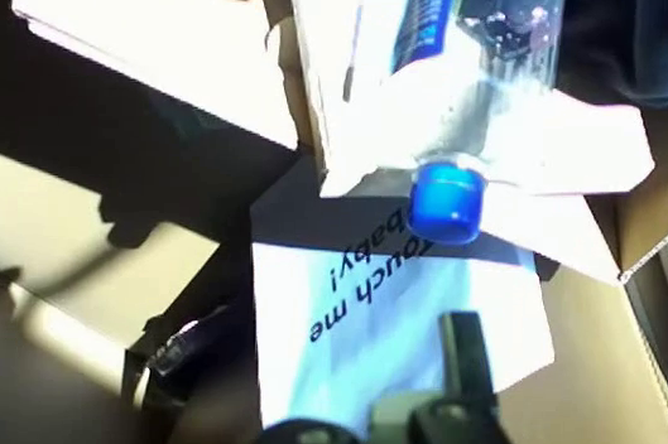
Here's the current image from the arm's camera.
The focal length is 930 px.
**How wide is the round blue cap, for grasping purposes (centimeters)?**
2.7 centimeters

